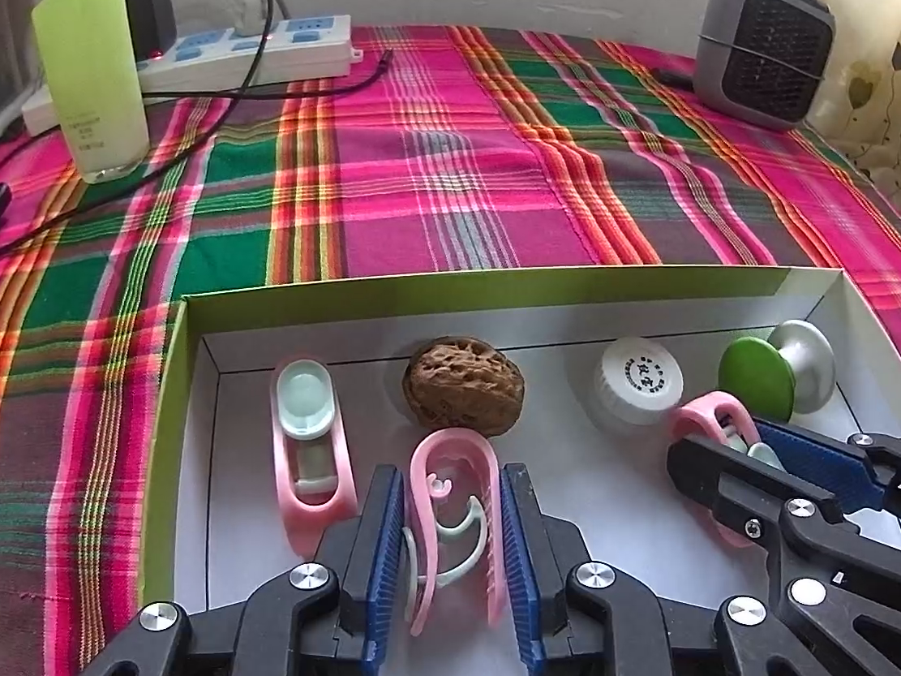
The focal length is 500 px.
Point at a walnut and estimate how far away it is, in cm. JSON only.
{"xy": [459, 381], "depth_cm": 12.4}
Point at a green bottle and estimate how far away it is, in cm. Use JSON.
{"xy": [81, 19], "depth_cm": 14.2}
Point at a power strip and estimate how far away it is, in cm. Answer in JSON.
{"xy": [306, 48], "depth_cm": 26.6}
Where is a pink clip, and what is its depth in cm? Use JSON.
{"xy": [311, 454], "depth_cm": 11.2}
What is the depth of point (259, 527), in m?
0.119
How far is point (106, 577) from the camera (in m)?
0.105
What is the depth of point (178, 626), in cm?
6.2
